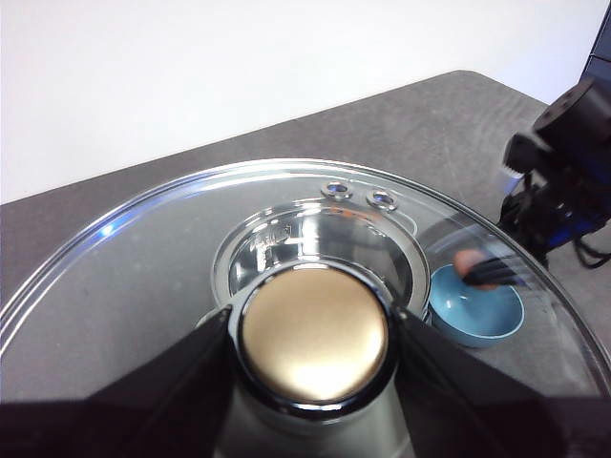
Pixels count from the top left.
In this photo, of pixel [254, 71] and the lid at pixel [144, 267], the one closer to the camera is the lid at pixel [144, 267].
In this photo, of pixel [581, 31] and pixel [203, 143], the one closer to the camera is pixel [203, 143].
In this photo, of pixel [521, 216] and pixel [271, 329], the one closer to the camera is pixel [271, 329].
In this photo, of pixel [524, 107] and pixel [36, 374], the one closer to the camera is pixel [36, 374].
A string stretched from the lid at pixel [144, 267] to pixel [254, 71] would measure 76.6 centimetres.
